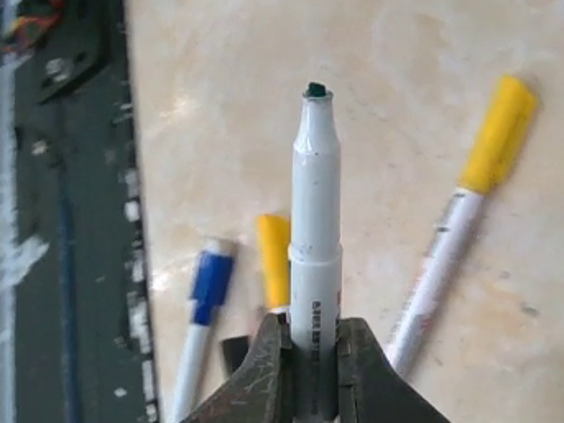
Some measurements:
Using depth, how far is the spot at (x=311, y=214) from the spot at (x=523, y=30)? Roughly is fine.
Approximately 15 centimeters.

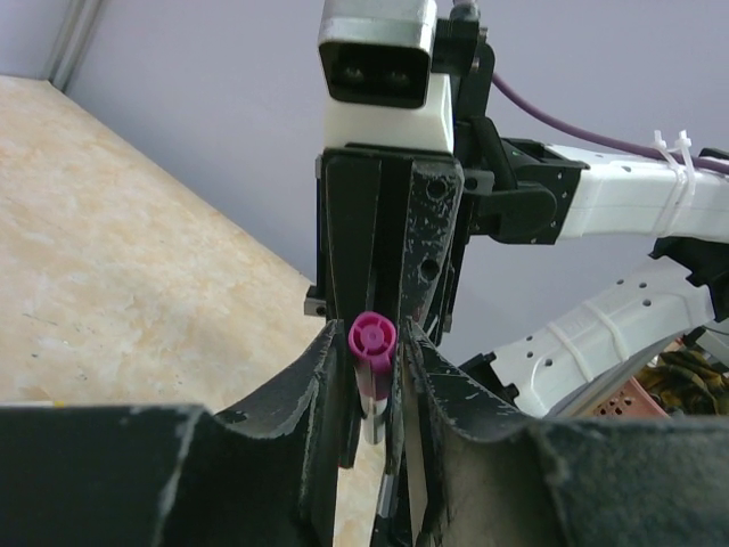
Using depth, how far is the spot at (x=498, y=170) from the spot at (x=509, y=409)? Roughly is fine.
Approximately 22 centimeters.

